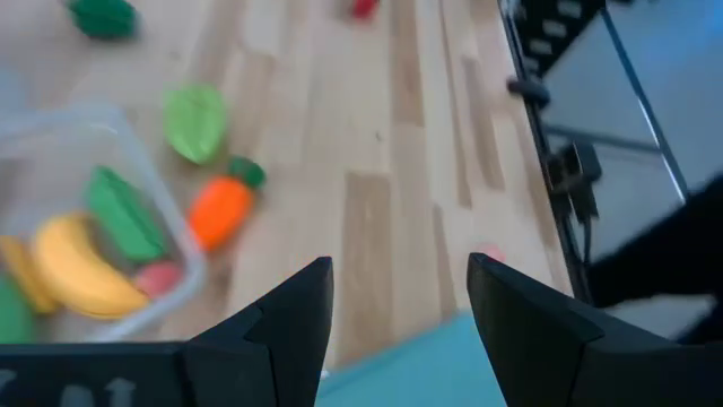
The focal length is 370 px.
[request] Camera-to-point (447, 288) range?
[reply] About 0.331 m.
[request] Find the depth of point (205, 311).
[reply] About 0.279 m.
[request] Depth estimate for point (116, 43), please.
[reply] About 0.377 m.
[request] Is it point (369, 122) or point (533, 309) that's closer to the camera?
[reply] Point (533, 309).
